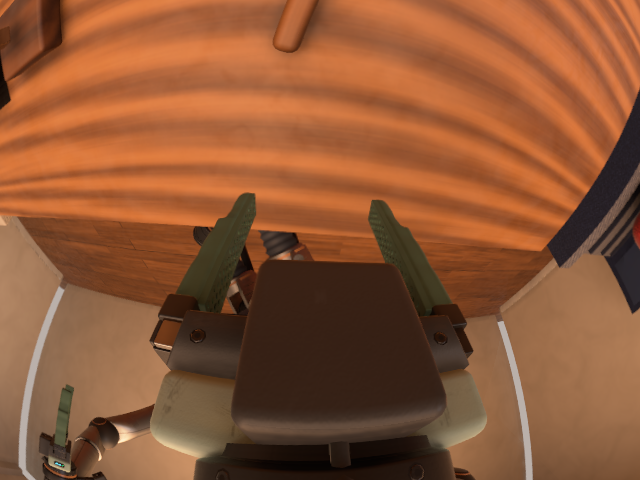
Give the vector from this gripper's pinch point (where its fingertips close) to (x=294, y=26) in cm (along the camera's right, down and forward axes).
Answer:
(-1.4, -12.9, -4.3)

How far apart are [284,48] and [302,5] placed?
3.7cm

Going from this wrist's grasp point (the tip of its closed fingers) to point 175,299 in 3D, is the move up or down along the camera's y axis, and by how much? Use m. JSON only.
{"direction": "down", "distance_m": 0.044}

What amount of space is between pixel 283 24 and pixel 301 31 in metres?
0.014

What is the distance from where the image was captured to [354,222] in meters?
0.304

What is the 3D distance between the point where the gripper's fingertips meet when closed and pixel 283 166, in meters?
0.098

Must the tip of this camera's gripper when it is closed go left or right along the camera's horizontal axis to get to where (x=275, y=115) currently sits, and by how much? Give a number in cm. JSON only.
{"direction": "left", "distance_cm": 3.6}

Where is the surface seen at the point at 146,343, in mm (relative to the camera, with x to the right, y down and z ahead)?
(-1931, 1152, 2024)

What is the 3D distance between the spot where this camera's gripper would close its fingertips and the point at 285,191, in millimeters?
110

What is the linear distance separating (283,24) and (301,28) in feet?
0.044

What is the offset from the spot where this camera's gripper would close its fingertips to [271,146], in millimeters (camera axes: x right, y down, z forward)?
(-43, -69, 57)

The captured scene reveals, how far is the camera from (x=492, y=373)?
2.175 m

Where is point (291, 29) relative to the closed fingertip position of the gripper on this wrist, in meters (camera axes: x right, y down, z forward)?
(-0.016, -0.127, -0.041)

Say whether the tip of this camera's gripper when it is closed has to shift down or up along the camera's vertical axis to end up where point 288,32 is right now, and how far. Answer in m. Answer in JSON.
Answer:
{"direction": "up", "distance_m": 0.126}

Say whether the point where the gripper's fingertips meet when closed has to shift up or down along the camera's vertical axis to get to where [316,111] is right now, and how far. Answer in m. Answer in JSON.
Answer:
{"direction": "up", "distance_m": 0.093}

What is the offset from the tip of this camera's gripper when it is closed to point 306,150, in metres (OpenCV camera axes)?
(-0.009, -0.065, 0.062)

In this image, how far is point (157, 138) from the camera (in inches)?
7.99

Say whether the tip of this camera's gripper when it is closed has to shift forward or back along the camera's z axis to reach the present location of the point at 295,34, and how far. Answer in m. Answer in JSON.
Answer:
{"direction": "back", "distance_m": 0.038}

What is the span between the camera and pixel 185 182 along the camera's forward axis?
0.250 metres

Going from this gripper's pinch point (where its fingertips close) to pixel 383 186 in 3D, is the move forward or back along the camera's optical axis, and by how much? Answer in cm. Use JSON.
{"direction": "forward", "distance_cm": 9.5}
